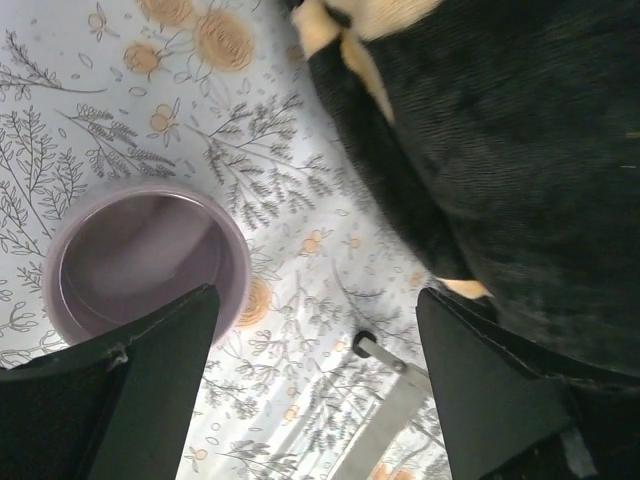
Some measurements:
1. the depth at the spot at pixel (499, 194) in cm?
Approximately 20.8 cm.
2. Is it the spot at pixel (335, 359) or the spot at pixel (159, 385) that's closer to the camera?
The spot at pixel (159, 385).
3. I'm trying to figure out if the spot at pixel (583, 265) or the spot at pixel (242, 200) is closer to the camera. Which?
The spot at pixel (583, 265).
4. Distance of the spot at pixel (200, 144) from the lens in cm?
Approximately 26.3 cm.
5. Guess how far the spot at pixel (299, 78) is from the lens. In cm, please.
Approximately 28.8 cm.
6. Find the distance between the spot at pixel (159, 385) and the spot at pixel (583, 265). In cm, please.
Approximately 22.2 cm.
